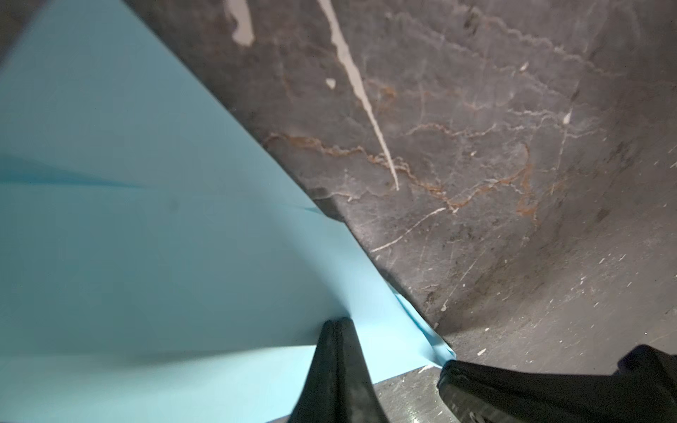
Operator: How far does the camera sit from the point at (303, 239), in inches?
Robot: 2.8 inches.
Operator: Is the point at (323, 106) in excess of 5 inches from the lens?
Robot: Nope.
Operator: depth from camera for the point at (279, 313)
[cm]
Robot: 8.0 centimeters.
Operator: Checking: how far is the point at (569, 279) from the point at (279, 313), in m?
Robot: 0.209 meters.
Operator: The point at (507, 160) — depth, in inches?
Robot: 3.6 inches.
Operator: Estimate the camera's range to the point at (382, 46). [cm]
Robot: 5.7 centimeters.
